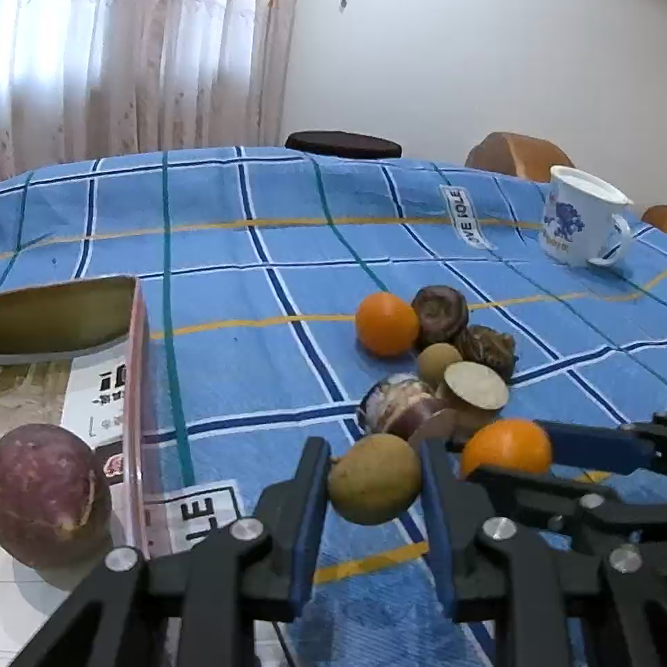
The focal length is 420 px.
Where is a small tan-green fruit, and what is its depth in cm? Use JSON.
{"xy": [376, 480], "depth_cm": 10.4}
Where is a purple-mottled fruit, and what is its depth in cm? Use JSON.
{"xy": [45, 502], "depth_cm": 8.8}
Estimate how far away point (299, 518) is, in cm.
8.2
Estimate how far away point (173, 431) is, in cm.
17.2
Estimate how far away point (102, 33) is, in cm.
82.0
